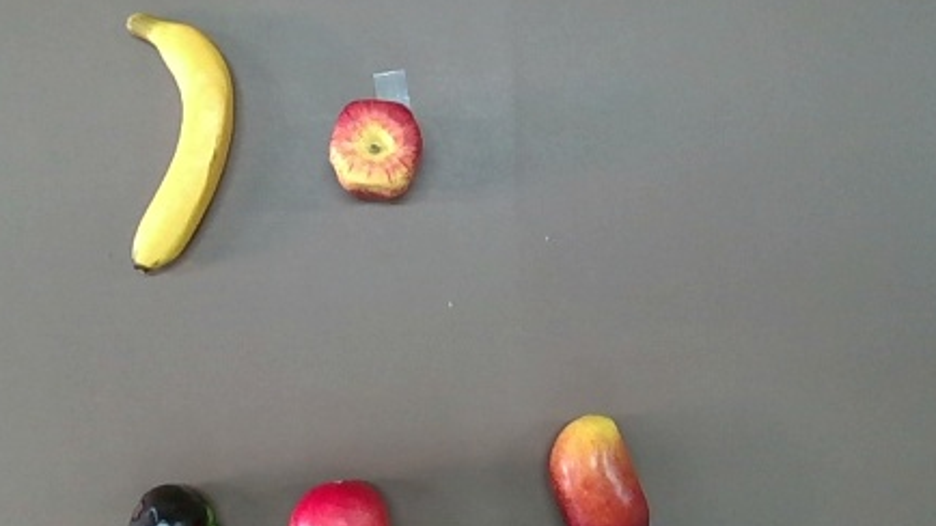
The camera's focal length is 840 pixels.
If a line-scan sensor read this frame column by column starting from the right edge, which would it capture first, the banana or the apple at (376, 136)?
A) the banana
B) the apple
B
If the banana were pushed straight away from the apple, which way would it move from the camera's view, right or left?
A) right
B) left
B
